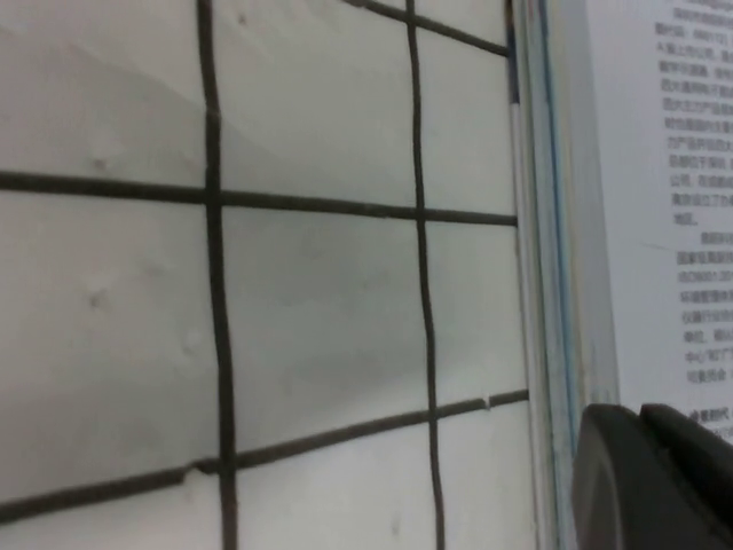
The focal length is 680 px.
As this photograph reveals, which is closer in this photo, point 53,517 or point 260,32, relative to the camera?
point 53,517

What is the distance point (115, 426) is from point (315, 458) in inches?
3.33

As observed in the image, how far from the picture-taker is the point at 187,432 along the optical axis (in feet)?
0.823

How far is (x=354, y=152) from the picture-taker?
30.9cm

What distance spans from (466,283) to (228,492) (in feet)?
0.512

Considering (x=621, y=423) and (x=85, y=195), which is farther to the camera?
(x=85, y=195)

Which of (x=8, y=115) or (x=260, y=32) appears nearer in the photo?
(x=8, y=115)

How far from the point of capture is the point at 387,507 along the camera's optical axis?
0.305 m

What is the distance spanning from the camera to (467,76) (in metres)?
0.356

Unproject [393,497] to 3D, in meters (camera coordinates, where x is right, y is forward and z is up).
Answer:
(0.011, 0.307, -0.098)

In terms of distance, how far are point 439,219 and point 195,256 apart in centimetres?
13.0

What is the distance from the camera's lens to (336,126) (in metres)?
0.304

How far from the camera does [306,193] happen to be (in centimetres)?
29.1

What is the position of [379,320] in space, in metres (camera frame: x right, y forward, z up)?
(0.005, 0.312, -0.019)

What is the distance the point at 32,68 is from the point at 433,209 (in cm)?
18.3

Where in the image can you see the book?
[561,229]

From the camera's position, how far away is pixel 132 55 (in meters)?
0.248

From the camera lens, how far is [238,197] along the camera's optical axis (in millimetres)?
270
